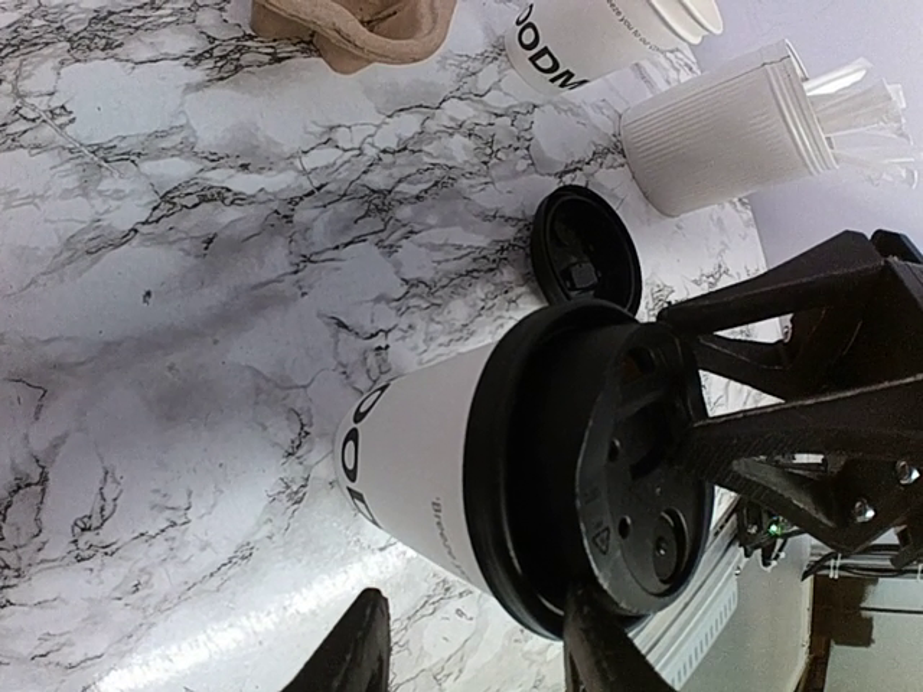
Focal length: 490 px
gripper to the lid near (584, 255) move?? left right up down fwd back
Roughly is fine.
Answer:
7 cm to the right, 2 cm up, 23 cm forward.
gripper to the cup near (731, 133) move?? left right up down fwd back
Roughly is fine.
Answer:
18 cm to the right, 11 cm up, 26 cm forward.
